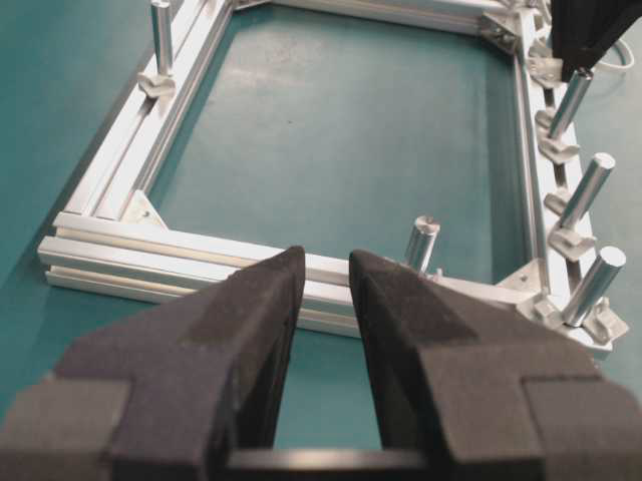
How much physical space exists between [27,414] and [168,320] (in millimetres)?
26

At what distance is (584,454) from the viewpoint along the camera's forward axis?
63 millimetres

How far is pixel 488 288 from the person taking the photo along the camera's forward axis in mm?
351

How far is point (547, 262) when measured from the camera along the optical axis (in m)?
0.368

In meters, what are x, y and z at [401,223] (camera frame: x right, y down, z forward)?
(0.060, -0.008, 0.414)

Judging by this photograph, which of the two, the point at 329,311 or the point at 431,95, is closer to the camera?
the point at 329,311

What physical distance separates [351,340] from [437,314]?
0.859 feet

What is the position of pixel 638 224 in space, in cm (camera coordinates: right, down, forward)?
(22.4, -0.8, 43.2)

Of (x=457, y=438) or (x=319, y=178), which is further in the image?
(x=319, y=178)

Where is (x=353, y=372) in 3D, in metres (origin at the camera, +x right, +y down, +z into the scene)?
(0.023, 0.072, 0.340)

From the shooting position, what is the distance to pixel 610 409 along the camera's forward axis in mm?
68

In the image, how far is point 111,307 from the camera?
35.5cm

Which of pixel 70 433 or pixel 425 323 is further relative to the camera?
pixel 425 323

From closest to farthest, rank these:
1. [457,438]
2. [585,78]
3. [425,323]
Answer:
[457,438], [425,323], [585,78]

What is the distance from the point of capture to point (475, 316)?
3.66 inches

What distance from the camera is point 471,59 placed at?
550 mm

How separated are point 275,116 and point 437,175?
0.419 feet

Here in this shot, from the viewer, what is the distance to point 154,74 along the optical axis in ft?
1.442

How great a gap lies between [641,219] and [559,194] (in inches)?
3.45

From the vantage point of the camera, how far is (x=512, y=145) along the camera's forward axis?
477 millimetres

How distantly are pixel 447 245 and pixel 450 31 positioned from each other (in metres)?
0.260

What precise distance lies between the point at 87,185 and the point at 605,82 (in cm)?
43.0

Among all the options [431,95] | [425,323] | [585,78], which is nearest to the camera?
[425,323]
